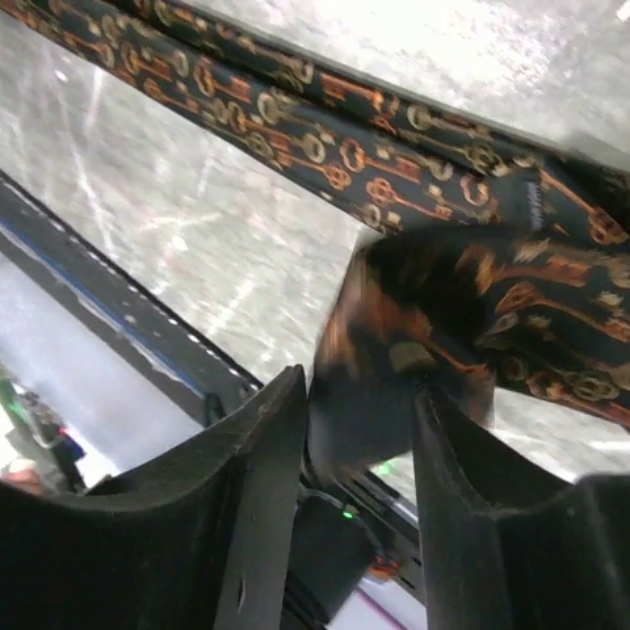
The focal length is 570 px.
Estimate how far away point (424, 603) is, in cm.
40.5
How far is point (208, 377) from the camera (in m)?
0.41
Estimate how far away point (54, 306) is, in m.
0.54
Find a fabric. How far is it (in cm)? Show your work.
Location: (562, 282)
Opposite edges: (365, 466), (489, 128)
Apparent span = √((489 − 365)² + (466 − 128)²) = 360 px
Real span ≈ 10.8 cm
Distance from the camera = focal length × real span ÷ apparent span = 570 × 10.8 ÷ 360 = 17.1 cm
